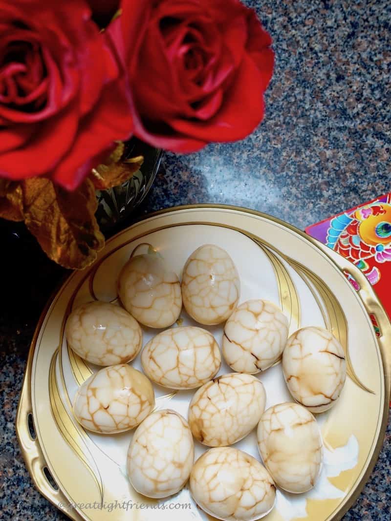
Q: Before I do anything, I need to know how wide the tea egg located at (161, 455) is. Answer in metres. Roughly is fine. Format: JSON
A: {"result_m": 0.04}
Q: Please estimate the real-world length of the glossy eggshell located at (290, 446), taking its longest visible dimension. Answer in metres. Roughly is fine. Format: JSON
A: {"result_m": 0.06}
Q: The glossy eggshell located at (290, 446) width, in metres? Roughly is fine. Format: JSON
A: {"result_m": 0.04}
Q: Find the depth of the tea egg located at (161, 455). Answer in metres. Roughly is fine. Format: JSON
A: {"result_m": 0.49}
